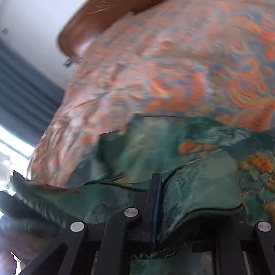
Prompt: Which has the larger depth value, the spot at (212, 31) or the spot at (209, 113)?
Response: the spot at (212, 31)

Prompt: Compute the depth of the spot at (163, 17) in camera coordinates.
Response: ~87.8 cm

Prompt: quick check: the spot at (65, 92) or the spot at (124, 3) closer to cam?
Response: the spot at (124, 3)

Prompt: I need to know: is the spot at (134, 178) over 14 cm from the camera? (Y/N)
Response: Y

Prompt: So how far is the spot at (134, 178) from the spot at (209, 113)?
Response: ~16.1 cm

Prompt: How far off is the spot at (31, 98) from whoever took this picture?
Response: ~203.1 cm

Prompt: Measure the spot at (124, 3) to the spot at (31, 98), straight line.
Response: ~163.9 cm

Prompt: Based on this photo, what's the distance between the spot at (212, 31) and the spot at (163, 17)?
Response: ~64.3 cm

